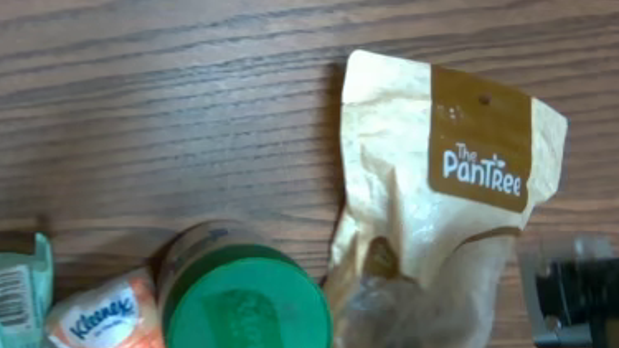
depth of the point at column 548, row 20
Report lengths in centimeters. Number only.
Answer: 32.9
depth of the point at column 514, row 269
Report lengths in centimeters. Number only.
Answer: 33.6
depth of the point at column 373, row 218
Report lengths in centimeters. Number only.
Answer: 28.7
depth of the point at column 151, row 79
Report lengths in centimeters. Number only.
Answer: 26.3
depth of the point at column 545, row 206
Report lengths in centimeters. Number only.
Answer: 34.0
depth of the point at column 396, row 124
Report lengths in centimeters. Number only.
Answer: 26.6
